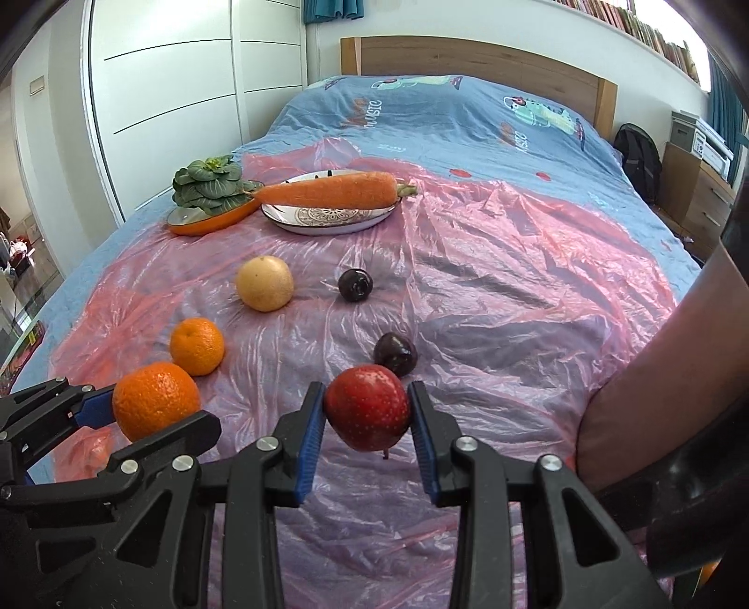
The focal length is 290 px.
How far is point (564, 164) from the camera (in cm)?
67.7
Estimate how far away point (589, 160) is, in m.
0.74
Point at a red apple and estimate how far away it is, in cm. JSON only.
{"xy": [365, 404], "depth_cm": 9.7}
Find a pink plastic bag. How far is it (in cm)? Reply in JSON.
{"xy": [524, 299], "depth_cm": 21.5}
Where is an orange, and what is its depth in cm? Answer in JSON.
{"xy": [196, 345], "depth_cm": 18.0}
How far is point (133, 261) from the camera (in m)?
0.30
